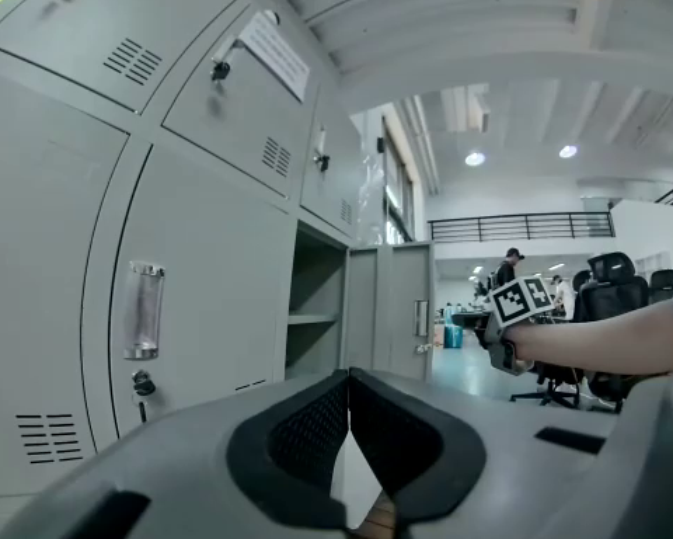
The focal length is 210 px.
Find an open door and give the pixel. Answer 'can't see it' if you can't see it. (397, 313)
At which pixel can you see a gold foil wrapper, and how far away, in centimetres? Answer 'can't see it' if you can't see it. can't see it
